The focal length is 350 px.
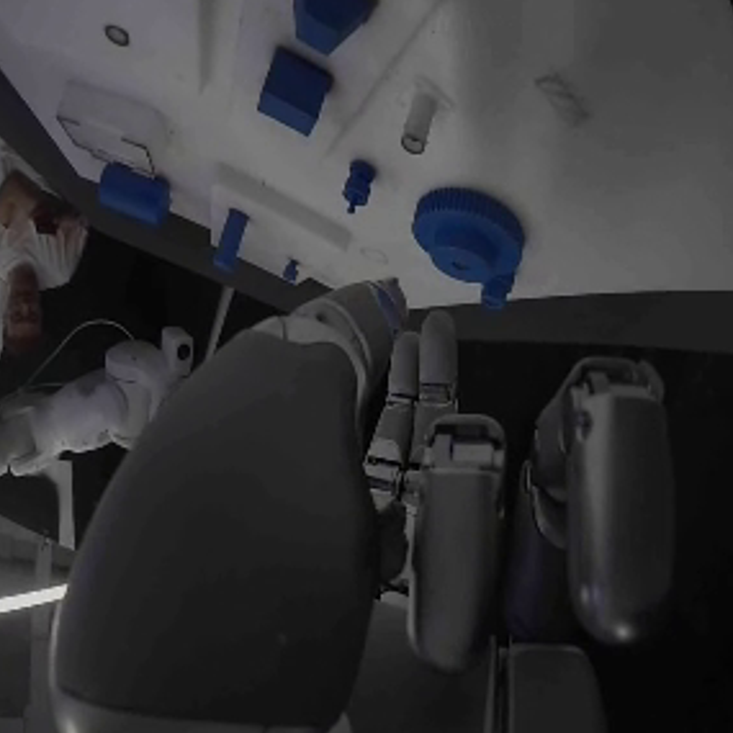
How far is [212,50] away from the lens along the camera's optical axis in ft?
0.39

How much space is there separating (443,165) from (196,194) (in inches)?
8.64

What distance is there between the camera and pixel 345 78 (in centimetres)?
11.3

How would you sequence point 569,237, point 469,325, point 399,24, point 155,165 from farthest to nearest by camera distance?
point 469,325, point 155,165, point 569,237, point 399,24

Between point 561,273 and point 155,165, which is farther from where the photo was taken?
point 155,165

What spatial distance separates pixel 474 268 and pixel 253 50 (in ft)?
0.46

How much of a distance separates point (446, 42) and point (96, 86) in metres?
0.20

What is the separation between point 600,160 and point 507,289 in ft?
0.34

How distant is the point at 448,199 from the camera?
168 mm

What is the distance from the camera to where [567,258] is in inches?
7.02

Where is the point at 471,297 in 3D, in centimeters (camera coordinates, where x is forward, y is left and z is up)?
(28.4, -8.8, 4.6)

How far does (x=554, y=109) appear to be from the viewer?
0.10 m

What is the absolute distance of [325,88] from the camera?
11.3cm

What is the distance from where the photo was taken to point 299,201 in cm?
23.5

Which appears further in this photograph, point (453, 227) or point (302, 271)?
point (302, 271)

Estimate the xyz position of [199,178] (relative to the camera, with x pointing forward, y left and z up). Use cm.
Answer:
(23.8, 12.7, 12.0)

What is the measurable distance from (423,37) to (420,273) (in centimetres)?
19.1

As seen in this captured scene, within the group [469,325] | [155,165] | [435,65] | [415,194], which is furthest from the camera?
[469,325]

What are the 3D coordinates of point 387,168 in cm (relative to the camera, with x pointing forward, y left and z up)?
(17.2, -1.2, 8.2)

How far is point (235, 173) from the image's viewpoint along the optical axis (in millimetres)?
216

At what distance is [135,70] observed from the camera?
121 millimetres

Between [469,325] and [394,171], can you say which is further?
[469,325]

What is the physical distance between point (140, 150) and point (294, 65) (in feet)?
0.42
